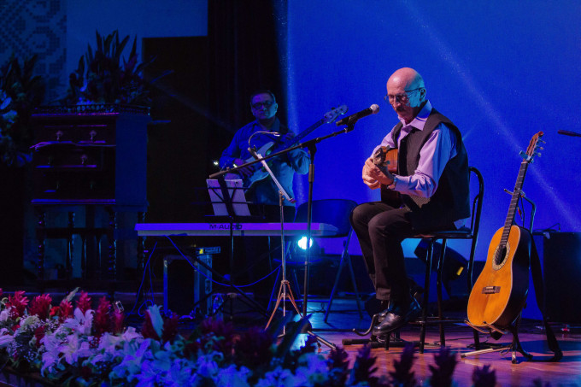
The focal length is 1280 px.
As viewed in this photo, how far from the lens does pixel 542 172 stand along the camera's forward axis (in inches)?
412

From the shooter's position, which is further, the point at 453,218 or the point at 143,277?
the point at 143,277

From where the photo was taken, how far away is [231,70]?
13.1m

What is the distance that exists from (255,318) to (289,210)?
83 centimetres

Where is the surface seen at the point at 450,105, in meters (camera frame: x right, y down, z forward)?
(1.43, -0.78, 11.39)

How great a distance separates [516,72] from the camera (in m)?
10.7

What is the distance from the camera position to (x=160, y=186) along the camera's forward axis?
13766 millimetres

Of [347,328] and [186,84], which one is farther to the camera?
[186,84]

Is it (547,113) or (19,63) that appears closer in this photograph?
(547,113)

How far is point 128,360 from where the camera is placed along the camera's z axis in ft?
10.5

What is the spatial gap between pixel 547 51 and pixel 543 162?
35.9 inches

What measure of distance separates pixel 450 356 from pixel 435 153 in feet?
12.5

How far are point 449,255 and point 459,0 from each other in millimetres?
2815

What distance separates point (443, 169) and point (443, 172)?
0.24 ft

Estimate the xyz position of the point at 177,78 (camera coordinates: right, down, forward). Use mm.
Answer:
(-1235, -1258, 13953)

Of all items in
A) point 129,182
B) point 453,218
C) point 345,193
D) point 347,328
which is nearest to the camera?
point 453,218

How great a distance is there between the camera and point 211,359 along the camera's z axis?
114 inches

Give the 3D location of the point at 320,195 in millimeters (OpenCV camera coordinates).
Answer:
(304, 17, 12844)

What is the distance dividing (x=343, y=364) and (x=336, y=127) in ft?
32.8

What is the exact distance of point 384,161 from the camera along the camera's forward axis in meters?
6.52

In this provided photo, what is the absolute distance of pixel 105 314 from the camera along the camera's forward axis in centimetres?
394

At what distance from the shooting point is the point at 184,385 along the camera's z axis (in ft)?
9.46

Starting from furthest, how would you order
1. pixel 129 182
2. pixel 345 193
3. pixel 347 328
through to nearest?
pixel 345 193 → pixel 129 182 → pixel 347 328
